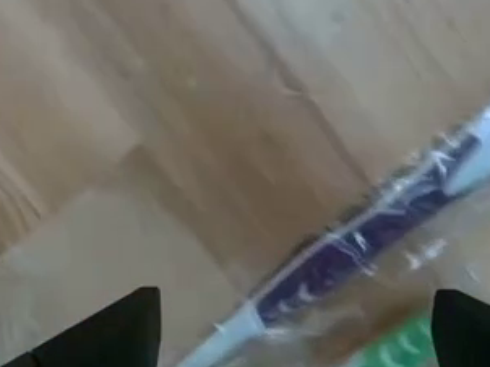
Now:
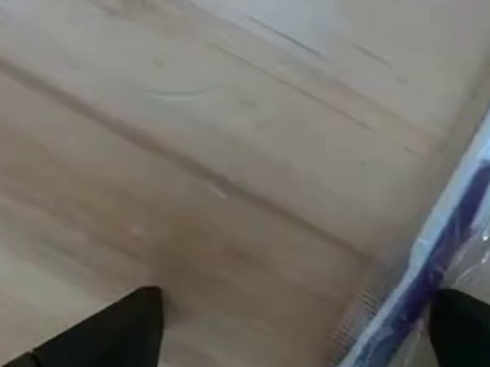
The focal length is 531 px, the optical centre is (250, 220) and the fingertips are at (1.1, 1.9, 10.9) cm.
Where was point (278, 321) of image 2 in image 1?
[272, 209]
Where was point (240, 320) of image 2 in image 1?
[242, 196]
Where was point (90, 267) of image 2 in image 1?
[139, 97]
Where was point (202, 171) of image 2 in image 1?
[271, 57]
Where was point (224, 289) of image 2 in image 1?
[242, 163]
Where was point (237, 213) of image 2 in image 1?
[283, 105]
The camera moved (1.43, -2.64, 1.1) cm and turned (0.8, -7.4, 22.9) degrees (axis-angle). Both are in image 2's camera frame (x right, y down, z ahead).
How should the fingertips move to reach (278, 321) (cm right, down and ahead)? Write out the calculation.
Same point in image 1: (272, 209)
Lens distortion: small
Without the rotation = (272, 209) rotated by (-0.8, 7.4, -22.9) degrees = (335, 195)
Parallax in y = 195 - 321 = -126 px
Pixels from centre = 195 - 220 = -25 px
Depth = (focal length · move down - pixels from centre · move ahead) / parallax = (531 · (-2.64) - (-25) · 1.1) / (-126) = (-1401.84 - (-27.5)) / (-126) = -1374.34 / (-126) = 10.9 cm
Right of the camera = (x - centre x) · depth / focal length = (278 - 250) · 10.9 / 531 = 0.6 cm
Down from the camera = (y - centre y) · depth / focal length = (321 - 220) · 10.9 / 531 = 2.1 cm
Offset = (right, down, depth) - fingertips = (0.6, 2.1, 10.9) - (1.1, 1.9, 10.9) = (-0.5, 0.2, 0.0) cm
If I closed now, would that point be between the fingertips? yes
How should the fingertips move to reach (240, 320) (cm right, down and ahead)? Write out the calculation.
Same point in image 1: (242, 196)
Lens distortion: small
Without the rotation = (242, 196) rotated by (-0.8, 7.4, -22.9) degrees = (302, 195)
Parallax in y = 195 - 320 = -125 px
Pixels from centre = 195 - 220 = -25 px
Depth = (focal length · move down - pixels from centre · move ahead) / parallax = (531 · (-2.64) - (-25) · 1.1) / (-125) = (-1401.84 - (-27.5)) / (-125) = -1374.34 / (-125) = 11.0 cm
Right of the camera = (x - centre x) · depth / focal length = (240 - 250) · 11.0 / 531 = -0.2 cm
Down from the camera = (y - centre y) · depth / focal length = (320 - 220) · 11.0 / 531 = 2.1 cm
Offset = (right, down, depth) - fingertips = (-0.2, 2.1, 11.0) - (1.1, 1.9, 10.9) = (-1.3, 0.2, 0.1) cm
If I closed now, would that point be between the fingertips? yes
